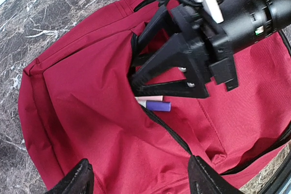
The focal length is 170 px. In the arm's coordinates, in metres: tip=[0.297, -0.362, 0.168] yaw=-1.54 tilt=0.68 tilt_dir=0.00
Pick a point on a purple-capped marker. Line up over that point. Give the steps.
Purple-capped marker: pixel (158, 106)
Where the gripper would land: (139, 143)
Gap right in the image ≈ 0.023 m
Gap up in the image ≈ 0.046 m
Image right, in the arm's axes = (cos(yaw), sin(yaw)) = (cos(-1.54), sin(-1.54)) = (0.031, -1.000)
Image up, in the arm's axes = (-sin(yaw), cos(yaw)) = (1.000, 0.031)
Move = gap right · image right + gap up · image up = 0.023 · (0.031, -1.000) + 0.046 · (1.000, 0.031) = (0.047, -0.022) m
Goal = tip + move = (0.297, -0.362) + (0.047, -0.022) = (0.344, -0.384) m
Length of the move = √(0.047² + (-0.022)²) = 0.052 m
Lined up to begin with (within 0.02 m)? 0.052 ≥ 0.02, so no
